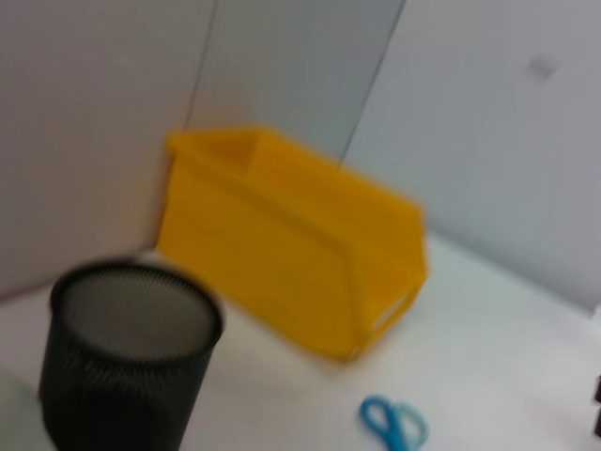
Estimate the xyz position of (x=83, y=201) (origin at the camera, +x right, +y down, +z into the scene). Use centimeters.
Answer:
(-15.4, -2.0, 42.1)

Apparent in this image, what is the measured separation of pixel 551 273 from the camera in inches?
30.12

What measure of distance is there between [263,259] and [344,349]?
0.305 ft

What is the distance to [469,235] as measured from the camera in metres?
0.767

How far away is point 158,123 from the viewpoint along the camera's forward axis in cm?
44.5

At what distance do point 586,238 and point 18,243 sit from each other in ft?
2.169

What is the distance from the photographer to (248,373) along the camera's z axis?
39.5 centimetres

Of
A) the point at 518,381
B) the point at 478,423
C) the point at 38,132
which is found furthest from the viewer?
the point at 518,381

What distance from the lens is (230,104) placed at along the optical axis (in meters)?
0.518

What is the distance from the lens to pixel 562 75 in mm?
710

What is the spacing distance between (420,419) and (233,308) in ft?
0.535

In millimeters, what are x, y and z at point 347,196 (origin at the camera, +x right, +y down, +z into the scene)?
(50, -30, 536)

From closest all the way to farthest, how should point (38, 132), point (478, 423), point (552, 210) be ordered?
point (38, 132), point (478, 423), point (552, 210)

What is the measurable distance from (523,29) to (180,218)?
0.504 metres

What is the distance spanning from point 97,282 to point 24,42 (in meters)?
0.141

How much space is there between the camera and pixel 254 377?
39.4cm

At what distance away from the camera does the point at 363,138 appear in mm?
850

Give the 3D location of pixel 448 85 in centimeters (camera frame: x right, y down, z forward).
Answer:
(20.8, -19.3, 77.5)

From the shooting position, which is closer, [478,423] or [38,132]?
[38,132]

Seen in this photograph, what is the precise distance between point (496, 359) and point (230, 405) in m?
0.270

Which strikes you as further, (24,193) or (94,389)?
(24,193)

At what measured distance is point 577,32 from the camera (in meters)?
0.690

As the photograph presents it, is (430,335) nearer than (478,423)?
No
